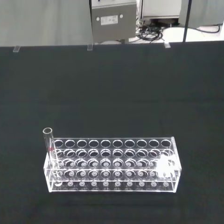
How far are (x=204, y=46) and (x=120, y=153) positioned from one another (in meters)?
0.612

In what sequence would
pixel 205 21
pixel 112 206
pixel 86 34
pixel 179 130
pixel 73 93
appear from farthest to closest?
pixel 205 21 > pixel 86 34 > pixel 73 93 > pixel 179 130 > pixel 112 206

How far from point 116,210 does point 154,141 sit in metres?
0.156

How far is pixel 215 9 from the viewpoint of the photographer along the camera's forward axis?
7.799 ft

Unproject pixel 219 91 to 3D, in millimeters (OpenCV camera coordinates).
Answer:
(302, -58, 818)

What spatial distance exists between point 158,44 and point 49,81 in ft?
1.377

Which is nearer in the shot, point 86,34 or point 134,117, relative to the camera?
point 134,117

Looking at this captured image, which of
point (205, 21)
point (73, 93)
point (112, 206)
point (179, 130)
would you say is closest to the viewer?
point (112, 206)

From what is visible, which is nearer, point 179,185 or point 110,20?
point 179,185

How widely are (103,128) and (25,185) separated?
22.6cm

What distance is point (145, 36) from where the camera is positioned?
2537mm

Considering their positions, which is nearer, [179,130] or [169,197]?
[169,197]

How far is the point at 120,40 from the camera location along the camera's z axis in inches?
80.54

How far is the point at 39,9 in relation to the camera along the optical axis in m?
1.660

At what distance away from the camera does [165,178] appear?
1.814 feet

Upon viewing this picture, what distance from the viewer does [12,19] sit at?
1663 millimetres

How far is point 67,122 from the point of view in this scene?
0.716 meters

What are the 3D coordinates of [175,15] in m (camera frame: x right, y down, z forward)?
(0.555, -0.855, 2.558)

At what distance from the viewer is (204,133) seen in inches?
27.30

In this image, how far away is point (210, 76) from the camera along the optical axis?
2.867 feet

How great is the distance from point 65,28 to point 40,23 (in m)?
0.152

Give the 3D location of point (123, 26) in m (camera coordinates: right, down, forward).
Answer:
(0.077, -0.577, 1.940)

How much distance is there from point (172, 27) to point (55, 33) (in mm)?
1293
